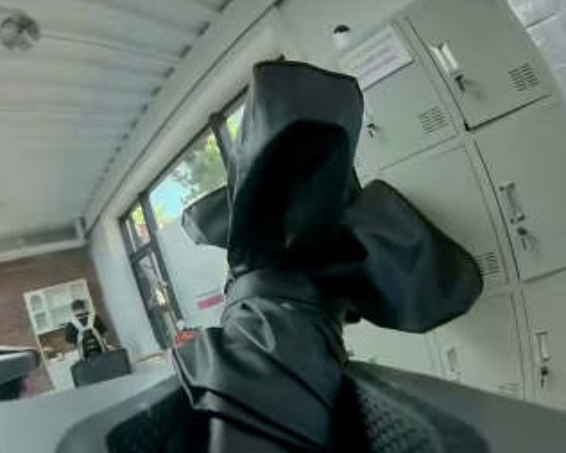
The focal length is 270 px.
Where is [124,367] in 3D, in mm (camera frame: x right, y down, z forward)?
(-1327, 1206, 1929)

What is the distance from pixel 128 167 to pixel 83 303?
2.24 meters

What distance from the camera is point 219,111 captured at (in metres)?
2.43

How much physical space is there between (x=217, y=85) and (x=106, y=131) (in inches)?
55.37

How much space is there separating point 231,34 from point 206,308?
2.10 m

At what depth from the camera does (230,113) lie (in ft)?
7.92

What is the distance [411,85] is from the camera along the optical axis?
0.79m

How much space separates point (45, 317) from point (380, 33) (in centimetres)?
546.5

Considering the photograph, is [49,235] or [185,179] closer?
[185,179]

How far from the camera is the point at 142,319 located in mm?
4015

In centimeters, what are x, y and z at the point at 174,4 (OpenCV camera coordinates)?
(-72.4, -152.7, 145.9)

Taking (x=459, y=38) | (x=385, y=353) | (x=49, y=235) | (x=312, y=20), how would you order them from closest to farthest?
(x=459, y=38) < (x=385, y=353) < (x=312, y=20) < (x=49, y=235)

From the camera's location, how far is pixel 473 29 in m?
0.64

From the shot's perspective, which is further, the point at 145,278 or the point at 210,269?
the point at 145,278

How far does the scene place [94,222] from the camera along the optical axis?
4.04 m

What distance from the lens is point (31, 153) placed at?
2094mm

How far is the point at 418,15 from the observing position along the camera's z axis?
2.381 feet

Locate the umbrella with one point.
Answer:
[292, 301]
